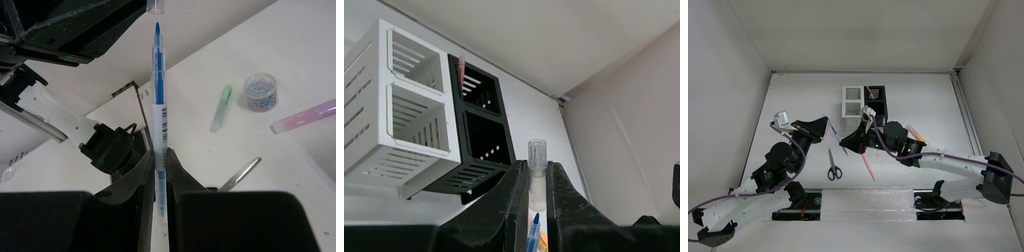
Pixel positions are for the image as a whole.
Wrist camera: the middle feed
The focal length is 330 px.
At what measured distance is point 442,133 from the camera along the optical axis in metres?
0.435

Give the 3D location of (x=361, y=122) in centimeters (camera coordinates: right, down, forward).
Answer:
(-16.7, -0.4, 39.0)

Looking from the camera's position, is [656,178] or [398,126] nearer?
[398,126]

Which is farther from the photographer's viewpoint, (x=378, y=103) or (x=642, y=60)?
(x=642, y=60)

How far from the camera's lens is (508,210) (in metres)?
0.088

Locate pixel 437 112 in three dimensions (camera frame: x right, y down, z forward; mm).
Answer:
(-99, -18, 456)

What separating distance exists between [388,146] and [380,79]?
0.281 ft

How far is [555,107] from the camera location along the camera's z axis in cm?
102.4

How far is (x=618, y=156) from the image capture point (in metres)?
0.935

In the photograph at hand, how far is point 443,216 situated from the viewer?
0.524 metres

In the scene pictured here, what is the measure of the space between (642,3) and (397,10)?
0.568 m

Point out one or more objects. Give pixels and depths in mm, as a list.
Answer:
- cap [537,152]: 146 mm
- white organizer [361,123]: 389 mm

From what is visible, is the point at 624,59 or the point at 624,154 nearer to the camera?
the point at 624,154

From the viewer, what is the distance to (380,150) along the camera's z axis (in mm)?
363

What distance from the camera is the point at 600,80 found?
3.460ft

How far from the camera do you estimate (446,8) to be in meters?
0.735

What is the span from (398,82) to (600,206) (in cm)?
70.3

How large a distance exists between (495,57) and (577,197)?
81.1 cm
